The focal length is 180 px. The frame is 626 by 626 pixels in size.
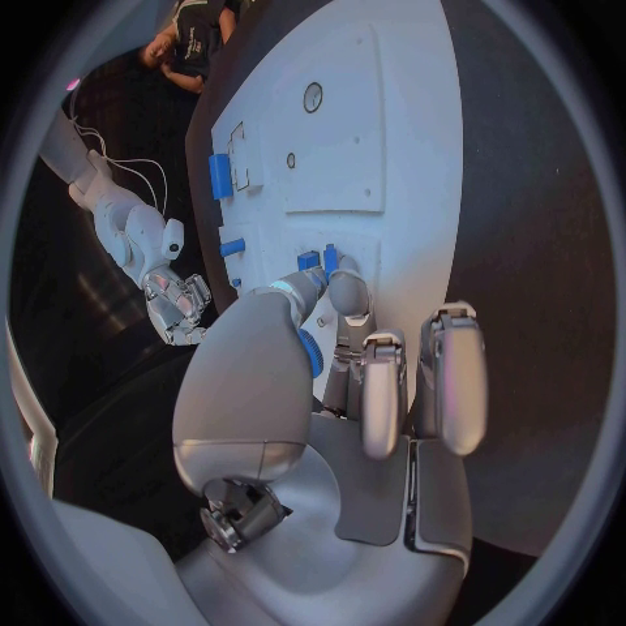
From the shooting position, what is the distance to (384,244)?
0.400 feet

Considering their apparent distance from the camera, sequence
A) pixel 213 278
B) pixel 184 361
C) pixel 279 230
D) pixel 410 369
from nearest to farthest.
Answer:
1. pixel 410 369
2. pixel 279 230
3. pixel 213 278
4. pixel 184 361

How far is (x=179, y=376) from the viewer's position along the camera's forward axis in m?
0.757

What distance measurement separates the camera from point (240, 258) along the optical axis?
278 mm

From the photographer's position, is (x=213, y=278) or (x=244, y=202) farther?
(x=213, y=278)

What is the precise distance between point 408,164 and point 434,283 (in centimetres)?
6.7

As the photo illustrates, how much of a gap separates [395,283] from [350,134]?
3.78 inches

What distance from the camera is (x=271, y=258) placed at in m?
0.230

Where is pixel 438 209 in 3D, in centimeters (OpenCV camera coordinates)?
(7.8, -5.2, 8.7)

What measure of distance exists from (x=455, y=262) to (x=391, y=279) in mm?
49

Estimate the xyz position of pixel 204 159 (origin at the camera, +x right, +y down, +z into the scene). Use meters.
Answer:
(-0.275, -0.302, 0.320)

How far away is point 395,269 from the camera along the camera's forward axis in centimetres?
12.2

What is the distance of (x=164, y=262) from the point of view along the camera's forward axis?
0.818 feet

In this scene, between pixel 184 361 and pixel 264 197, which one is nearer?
pixel 264 197

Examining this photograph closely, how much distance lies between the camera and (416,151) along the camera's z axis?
8.1cm

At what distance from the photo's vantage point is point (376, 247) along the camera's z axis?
12.3 cm

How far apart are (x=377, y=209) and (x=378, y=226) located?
13 millimetres

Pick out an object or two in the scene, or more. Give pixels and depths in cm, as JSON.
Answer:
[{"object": "blue cylinder", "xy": [219, 174], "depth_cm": 22.1}]
